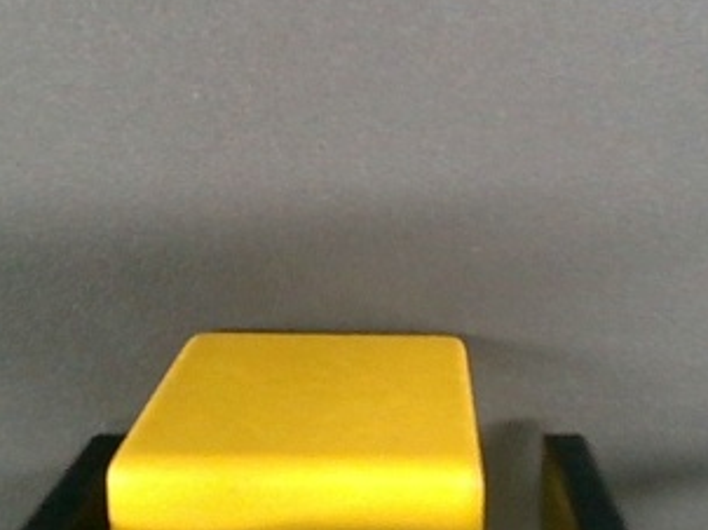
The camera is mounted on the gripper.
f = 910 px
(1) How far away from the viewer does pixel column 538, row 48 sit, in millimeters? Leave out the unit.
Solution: 151
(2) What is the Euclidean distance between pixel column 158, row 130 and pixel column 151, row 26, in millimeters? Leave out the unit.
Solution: 18
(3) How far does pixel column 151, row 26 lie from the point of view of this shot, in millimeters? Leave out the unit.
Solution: 154
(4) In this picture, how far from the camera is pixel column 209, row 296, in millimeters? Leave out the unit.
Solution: 165
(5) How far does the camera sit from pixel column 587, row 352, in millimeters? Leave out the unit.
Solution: 164
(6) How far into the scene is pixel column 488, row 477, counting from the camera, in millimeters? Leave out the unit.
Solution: 171
